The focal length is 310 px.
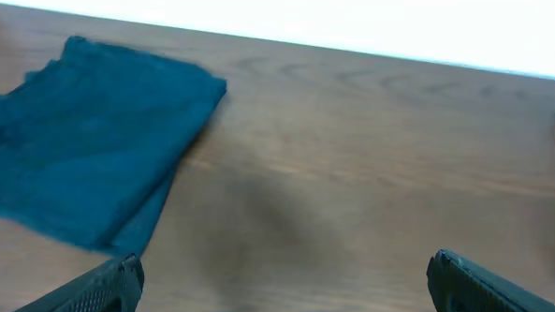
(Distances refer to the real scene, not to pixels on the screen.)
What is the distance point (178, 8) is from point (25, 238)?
0.485 meters

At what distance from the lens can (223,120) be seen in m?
0.508

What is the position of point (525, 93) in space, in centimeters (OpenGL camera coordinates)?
(56.1, 14.2, -66.4)

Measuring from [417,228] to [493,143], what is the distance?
26.9 cm

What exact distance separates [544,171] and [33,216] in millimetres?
771

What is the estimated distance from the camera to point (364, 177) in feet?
1.548

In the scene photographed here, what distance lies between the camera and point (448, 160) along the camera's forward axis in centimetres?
51.5

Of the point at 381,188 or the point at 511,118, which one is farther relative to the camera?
the point at 511,118

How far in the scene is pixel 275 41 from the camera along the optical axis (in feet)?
2.164

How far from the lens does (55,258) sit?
1.146 feet

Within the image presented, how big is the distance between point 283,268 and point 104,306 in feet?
1.040

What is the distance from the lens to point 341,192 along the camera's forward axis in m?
0.451

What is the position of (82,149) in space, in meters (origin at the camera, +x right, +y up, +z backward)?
(-0.242, 0.008, -0.383)

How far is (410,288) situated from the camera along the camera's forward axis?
37.8cm

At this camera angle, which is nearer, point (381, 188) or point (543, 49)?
point (381, 188)

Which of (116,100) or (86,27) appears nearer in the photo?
(116,100)

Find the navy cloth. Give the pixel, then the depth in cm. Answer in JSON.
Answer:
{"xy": [95, 148], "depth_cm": 38.6}

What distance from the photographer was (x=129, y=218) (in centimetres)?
36.1
